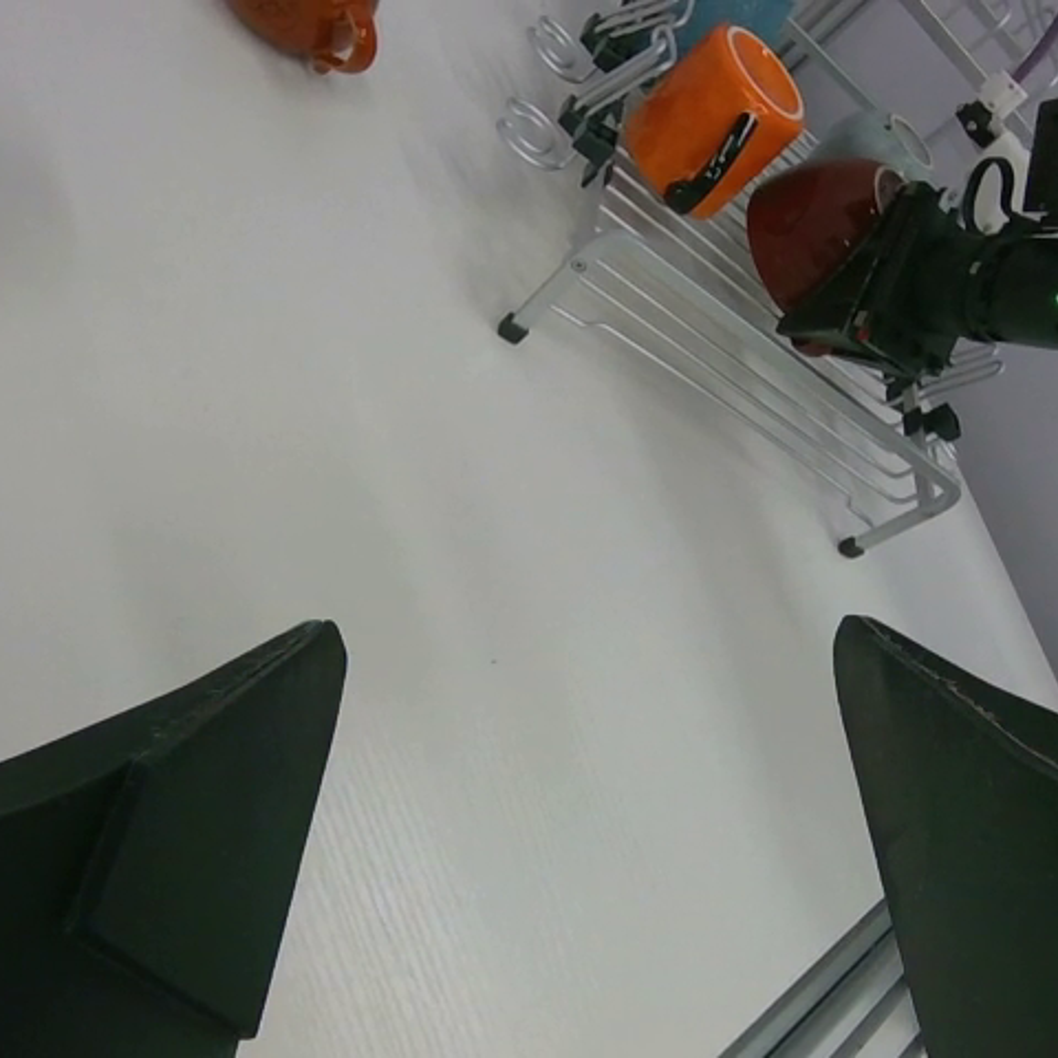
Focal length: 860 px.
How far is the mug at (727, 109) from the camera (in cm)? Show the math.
Physical size ≈ 11.2 cm
Edge pixels: (649, 184), (778, 61)
Size in the image = √((778 - 649)² + (184 - 61)²) = 178 px
Distance = focal length × physical size / size in the image = 860 × 11.2 / 178 = 54.1 cm
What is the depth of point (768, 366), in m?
0.64
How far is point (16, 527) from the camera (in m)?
0.30
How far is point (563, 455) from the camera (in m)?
0.48
